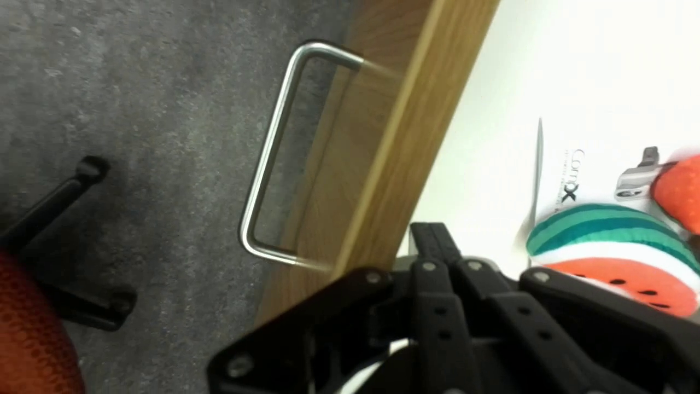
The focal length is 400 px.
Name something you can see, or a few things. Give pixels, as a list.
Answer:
- white sheet (590, 169)

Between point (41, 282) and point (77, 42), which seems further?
point (41, 282)

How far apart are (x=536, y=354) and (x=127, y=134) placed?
1.008m

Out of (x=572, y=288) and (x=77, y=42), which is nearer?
(x=572, y=288)

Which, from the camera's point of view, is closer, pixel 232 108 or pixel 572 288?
pixel 572 288

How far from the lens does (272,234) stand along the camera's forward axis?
3.407ft

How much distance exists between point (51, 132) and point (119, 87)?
18.3 centimetres

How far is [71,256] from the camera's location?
3.208 feet

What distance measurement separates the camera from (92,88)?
872 mm

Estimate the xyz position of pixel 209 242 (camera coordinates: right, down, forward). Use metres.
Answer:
(-0.361, 0.115, 1.022)

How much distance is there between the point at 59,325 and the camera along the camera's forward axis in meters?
0.574

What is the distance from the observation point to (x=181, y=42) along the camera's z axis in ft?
2.854

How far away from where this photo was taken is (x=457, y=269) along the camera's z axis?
0.129 meters

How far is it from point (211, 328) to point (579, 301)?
3.737 ft

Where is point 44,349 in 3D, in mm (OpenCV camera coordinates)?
(-408, 203, 534)

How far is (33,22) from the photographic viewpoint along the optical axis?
0.821 meters

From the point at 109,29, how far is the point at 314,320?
0.974 m

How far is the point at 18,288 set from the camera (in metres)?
0.532
